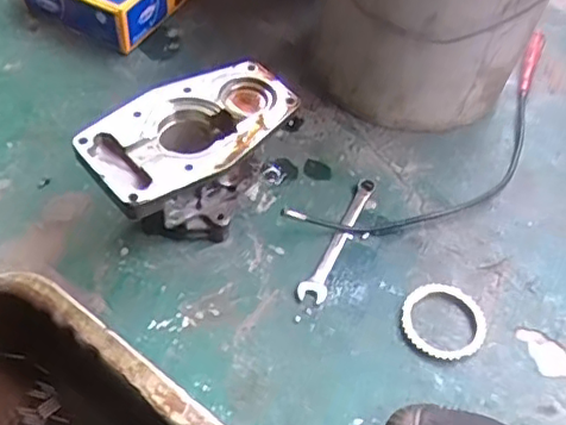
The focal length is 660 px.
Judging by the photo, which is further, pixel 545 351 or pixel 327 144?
pixel 327 144

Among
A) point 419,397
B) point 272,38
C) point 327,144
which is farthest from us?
point 272,38

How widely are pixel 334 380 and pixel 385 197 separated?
0.220 meters

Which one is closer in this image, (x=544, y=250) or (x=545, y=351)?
(x=545, y=351)

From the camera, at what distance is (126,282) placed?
625mm

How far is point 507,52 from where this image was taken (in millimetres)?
709

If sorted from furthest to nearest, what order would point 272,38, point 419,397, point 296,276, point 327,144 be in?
1. point 272,38
2. point 327,144
3. point 296,276
4. point 419,397

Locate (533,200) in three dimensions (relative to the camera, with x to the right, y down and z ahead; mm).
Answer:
(272, -13, 724)

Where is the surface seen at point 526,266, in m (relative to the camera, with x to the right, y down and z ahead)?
(0.249, 0.055, 0.681)

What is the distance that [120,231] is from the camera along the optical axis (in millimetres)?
657

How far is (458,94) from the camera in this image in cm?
73.6

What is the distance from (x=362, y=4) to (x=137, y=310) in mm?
373

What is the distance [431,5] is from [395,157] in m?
0.192

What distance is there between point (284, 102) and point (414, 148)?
0.201m

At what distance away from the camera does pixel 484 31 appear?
651mm

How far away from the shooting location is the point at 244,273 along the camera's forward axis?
64.6 cm

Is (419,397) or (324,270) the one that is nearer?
(419,397)

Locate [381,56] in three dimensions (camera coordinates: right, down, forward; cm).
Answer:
(10.4, -16.5, 70.6)

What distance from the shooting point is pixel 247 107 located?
62.0 centimetres

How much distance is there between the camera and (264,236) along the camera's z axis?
2.186 feet

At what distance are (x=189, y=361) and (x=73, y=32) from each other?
0.447 meters

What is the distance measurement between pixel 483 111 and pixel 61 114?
477 mm

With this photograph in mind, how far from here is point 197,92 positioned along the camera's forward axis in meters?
0.625
